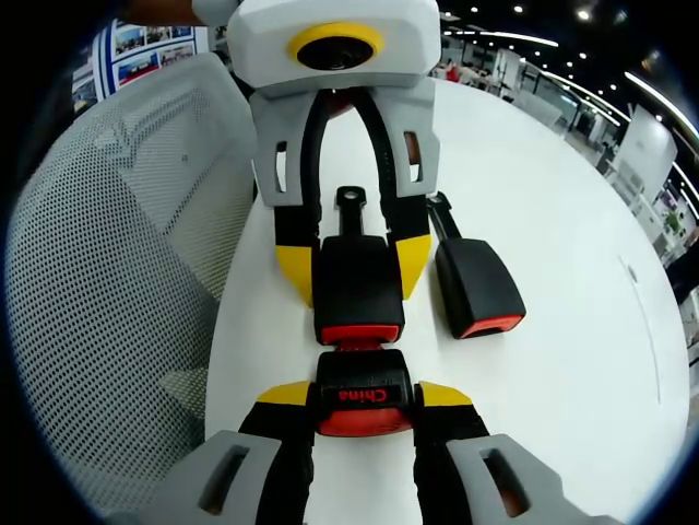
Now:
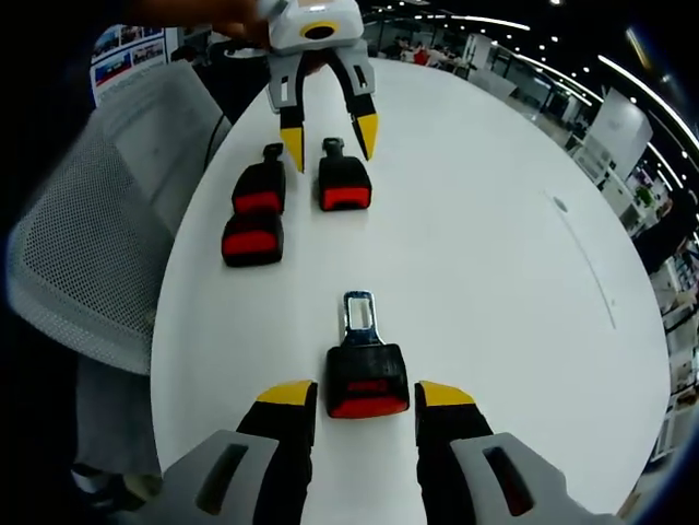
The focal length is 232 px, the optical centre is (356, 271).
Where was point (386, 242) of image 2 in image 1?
[518, 374]
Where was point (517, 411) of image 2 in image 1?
out of view
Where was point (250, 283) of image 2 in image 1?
[362, 451]
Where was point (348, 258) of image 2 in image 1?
[484, 405]
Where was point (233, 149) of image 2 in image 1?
hidden
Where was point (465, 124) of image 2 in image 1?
[541, 170]
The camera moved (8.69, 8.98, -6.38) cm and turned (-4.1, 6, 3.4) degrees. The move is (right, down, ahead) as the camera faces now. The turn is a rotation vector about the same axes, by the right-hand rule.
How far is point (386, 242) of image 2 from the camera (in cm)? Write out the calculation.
In image 1: (518, 374)
Lens distortion: too large to triangulate
Depth by eye ≈ 21.5 cm
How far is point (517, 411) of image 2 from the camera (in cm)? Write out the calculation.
In image 1: out of view, so can't triangulate
Depth by eye ≈ 13.9 cm
